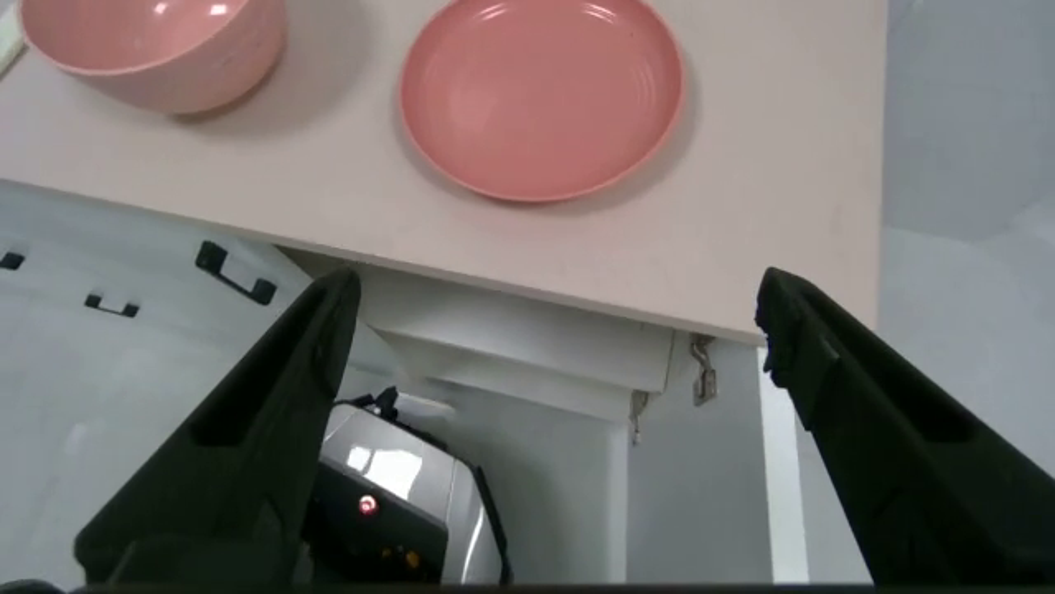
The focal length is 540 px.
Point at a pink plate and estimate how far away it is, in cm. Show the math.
Location: (539, 98)
Edges: (401, 100), (681, 100)
Size in the image = 681 - 401 = 280 px
True size ≈ 16.6 cm
Distance = focal length * true size / size in the image = 540 * 16.6 / 280 = 32.0 cm
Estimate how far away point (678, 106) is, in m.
0.300
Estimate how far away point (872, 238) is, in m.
0.286
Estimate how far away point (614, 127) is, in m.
0.326
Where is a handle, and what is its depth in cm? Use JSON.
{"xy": [210, 258], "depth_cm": 42.9}
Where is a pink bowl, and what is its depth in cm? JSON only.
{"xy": [119, 51], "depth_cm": 35.3}
